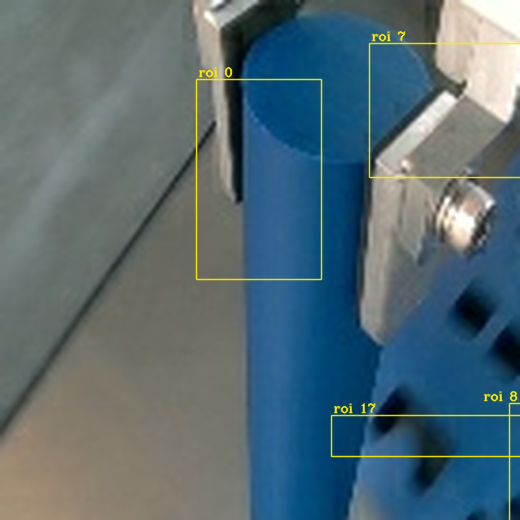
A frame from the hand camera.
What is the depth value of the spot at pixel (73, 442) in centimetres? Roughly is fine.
52
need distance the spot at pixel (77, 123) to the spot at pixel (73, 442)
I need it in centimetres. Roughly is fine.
21
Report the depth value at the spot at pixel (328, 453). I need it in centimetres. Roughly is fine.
18
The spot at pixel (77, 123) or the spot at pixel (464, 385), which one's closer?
spot at pixel (464, 385)
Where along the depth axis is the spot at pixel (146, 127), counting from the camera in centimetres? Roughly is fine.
55
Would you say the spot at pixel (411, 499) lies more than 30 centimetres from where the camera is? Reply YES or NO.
YES
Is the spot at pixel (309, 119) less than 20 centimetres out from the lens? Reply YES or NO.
YES
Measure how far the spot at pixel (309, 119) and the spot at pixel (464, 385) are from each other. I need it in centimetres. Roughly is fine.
29
